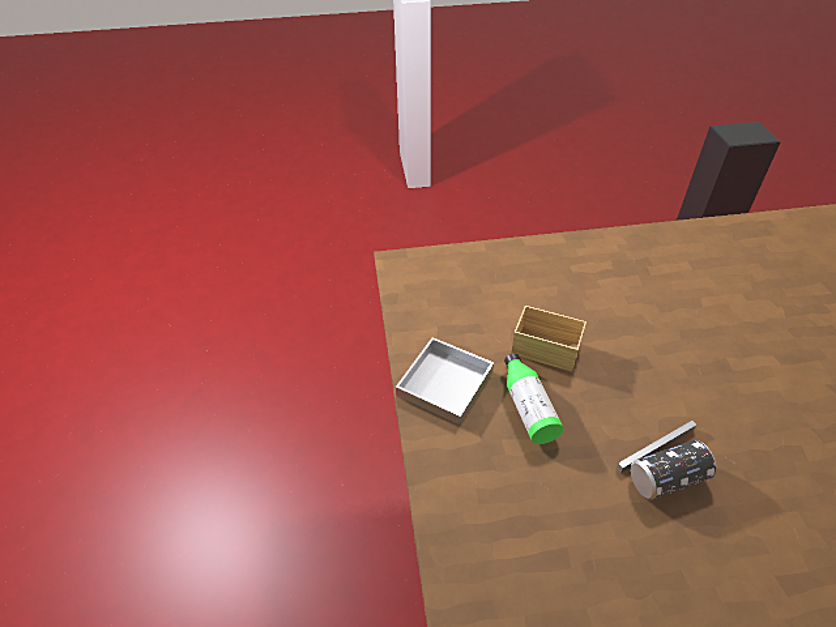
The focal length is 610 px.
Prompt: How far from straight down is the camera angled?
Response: Around 44 degrees

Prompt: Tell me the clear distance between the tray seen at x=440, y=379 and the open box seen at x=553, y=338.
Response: Around 6.1 cm

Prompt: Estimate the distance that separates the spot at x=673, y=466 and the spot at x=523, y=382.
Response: Around 28.3 cm

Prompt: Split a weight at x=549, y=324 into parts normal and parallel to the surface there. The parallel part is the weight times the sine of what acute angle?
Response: Around 90 degrees

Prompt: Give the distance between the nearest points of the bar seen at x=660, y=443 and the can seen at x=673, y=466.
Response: Around 0.8 cm

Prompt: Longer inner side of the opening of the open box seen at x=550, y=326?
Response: Around 11.9 cm

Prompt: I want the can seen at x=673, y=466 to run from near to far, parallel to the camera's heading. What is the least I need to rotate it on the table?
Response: Around 72 degrees

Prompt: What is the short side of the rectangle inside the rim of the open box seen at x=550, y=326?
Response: Around 7.4 cm

